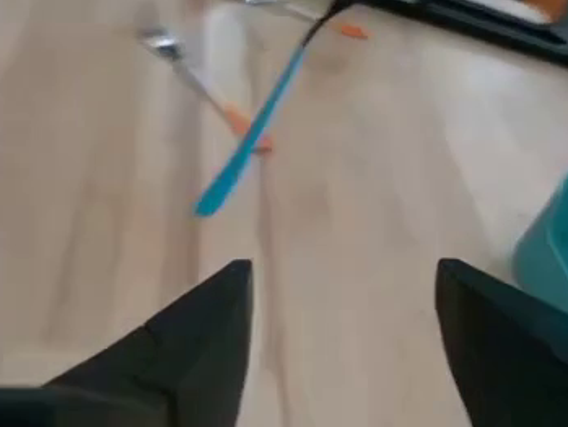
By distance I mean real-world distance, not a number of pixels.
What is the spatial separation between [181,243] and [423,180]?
221mm

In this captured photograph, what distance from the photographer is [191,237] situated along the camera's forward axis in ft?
1.08

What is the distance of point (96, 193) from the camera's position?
327 mm

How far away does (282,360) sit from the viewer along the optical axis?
29.7cm

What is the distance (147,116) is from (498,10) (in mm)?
570

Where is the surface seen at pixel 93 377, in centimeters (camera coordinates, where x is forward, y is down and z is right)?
(6.2, 1.9, -2.2)

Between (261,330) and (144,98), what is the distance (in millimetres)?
199

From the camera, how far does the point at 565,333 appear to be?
7.3cm

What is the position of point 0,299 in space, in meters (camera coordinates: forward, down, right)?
(0.267, 0.042, -0.140)

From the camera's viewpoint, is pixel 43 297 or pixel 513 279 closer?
pixel 43 297

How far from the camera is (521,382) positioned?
7.5 cm

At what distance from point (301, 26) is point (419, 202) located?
236 mm

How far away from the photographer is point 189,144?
381 millimetres

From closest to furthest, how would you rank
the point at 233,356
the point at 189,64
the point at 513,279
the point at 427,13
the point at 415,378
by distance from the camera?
the point at 233,356, the point at 415,378, the point at 513,279, the point at 189,64, the point at 427,13

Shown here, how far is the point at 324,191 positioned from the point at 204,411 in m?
0.33

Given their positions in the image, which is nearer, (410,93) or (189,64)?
(189,64)

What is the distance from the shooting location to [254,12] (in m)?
0.53

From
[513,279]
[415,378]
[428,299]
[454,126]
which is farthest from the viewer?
[454,126]

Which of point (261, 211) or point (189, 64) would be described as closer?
point (261, 211)

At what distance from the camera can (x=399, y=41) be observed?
591 mm

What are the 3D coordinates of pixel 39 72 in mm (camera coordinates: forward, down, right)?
(377, -101, -174)

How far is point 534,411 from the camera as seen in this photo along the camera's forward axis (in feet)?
0.24

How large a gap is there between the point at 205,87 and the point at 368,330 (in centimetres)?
23.1
